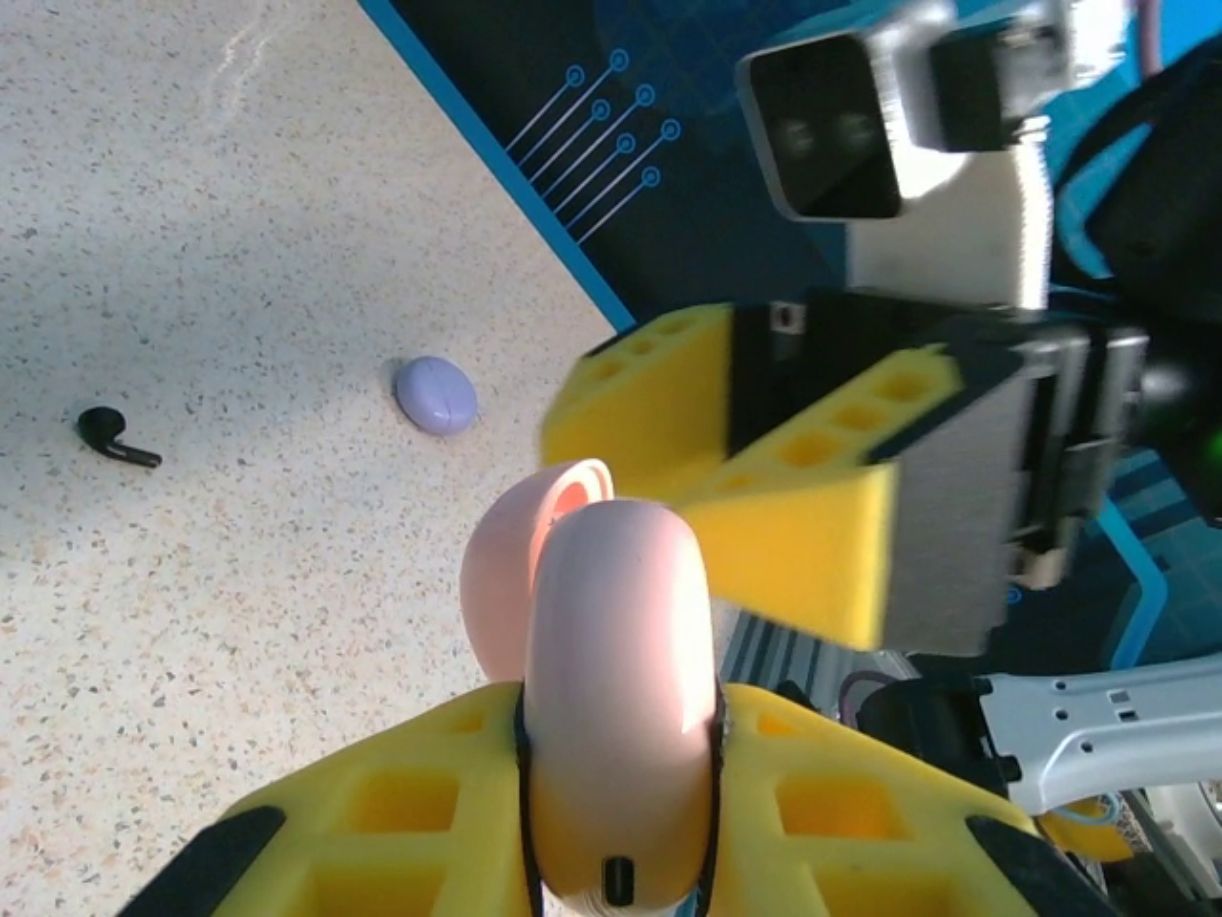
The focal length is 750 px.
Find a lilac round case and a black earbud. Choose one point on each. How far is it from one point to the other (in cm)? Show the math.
Lilac round case: at (434, 392), depth ≈ 42.1 cm
Black earbud: at (100, 425), depth ≈ 28.5 cm
Gap in the image plane ≈ 10.1 cm
Depth gap = 42.1 − 28.5 = 13.6 cm
Total distance = √(gap in the image plane² + depth gap²) = √(10.1² + 13.6²) = 16.9 cm
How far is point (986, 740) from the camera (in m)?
0.401
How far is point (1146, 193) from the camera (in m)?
0.185
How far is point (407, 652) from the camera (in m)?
0.347
